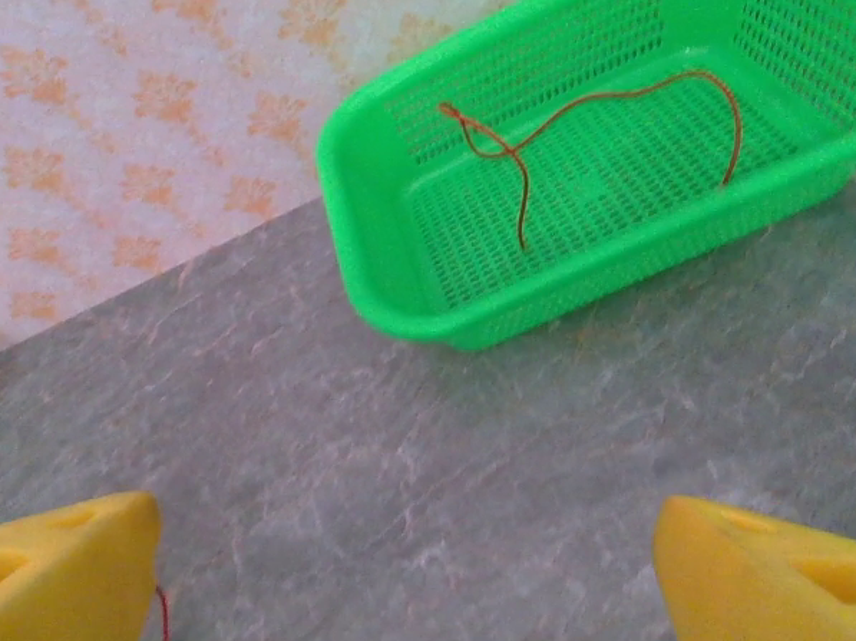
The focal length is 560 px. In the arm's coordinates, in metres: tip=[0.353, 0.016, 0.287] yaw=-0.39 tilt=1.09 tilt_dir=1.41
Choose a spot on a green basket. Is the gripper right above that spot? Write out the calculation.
Green basket: pixel (628, 200)
Where the gripper would land: (608, 630)
Error right in the picture ≈ 0.071 m
Error up in the picture ≈ 0.287 m
Picture right, in the arm's axes = (cos(yaw), sin(yaw)) = (cos(-0.39), sin(-0.39)) = (0.925, -0.380)
Picture up, in the arm's axes = (-sin(yaw), cos(yaw)) = (0.380, 0.925)
Move = error right · picture right + error up · picture up = 0.071 · (0.925, -0.380) + 0.287 · (0.380, 0.925) = (0.175, 0.238) m
New position = tip + move = (0.353, 0.016) + (0.175, 0.238) = (0.528, 0.254) m
Length of the move = √(0.175² + 0.238²) = 0.295 m
Lined up (within 0.02 m)? 0.295 ≥ 0.02, so no
